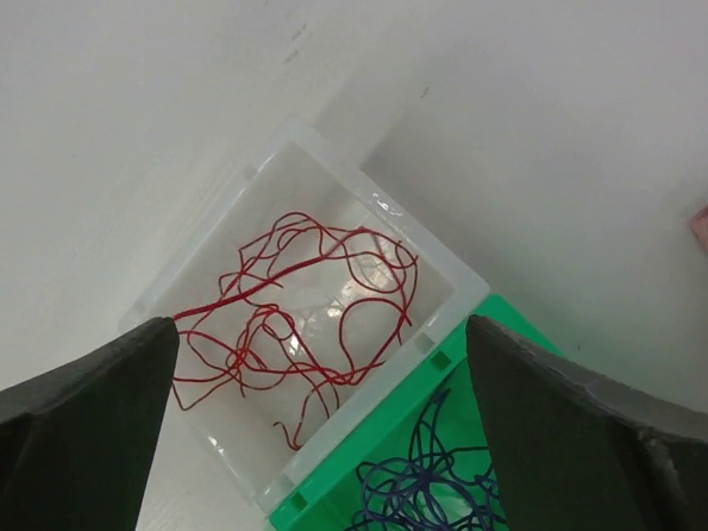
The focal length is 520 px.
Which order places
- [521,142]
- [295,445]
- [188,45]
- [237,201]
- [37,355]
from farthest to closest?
1. [37,355]
2. [188,45]
3. [295,445]
4. [521,142]
5. [237,201]

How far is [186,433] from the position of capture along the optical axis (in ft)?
1.085

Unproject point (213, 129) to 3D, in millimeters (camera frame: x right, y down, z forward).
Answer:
(-93, -90, 336)

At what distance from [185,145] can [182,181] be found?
0.024m

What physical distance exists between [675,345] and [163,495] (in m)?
0.314

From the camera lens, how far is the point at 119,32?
1.189 feet

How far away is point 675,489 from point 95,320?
1.210ft

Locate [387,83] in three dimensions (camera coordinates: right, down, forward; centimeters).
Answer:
(1.9, -10.6, 30.3)

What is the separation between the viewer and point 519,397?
4.40 inches

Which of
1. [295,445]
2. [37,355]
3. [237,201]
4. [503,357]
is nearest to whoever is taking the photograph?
[503,357]

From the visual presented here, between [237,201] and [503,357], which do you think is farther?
[237,201]

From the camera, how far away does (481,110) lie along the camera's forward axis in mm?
287

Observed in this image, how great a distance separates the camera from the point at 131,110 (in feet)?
1.167

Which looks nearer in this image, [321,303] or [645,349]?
[645,349]

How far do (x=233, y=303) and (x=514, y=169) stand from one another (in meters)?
0.180

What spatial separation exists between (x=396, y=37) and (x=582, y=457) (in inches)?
10.76

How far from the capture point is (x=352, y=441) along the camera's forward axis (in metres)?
0.218

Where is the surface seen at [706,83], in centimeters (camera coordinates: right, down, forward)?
(16.9, -8.8, 25.7)

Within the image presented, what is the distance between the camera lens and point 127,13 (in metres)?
0.361

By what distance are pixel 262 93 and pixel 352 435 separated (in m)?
0.220

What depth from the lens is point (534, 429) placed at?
0.104m

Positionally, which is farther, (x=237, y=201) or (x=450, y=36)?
(x=450, y=36)

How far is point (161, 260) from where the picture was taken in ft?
1.124
